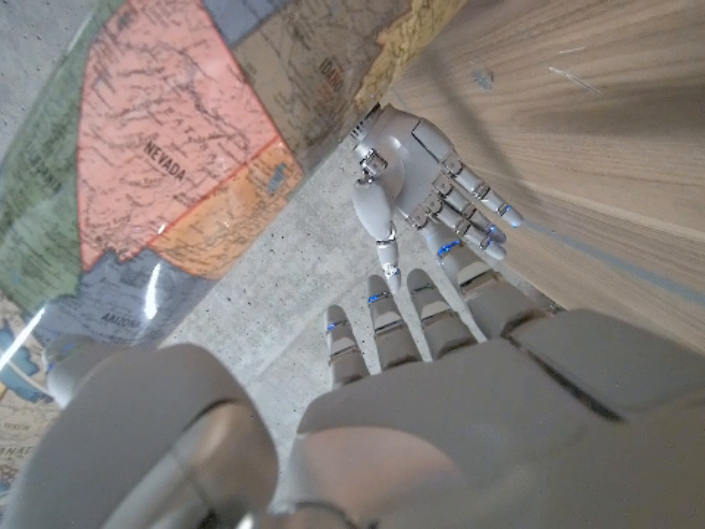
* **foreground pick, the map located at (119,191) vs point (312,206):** The map located at (119,191).
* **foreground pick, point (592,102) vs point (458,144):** Point (592,102).
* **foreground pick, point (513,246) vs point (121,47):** Point (121,47).
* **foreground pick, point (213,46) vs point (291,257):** Point (213,46).
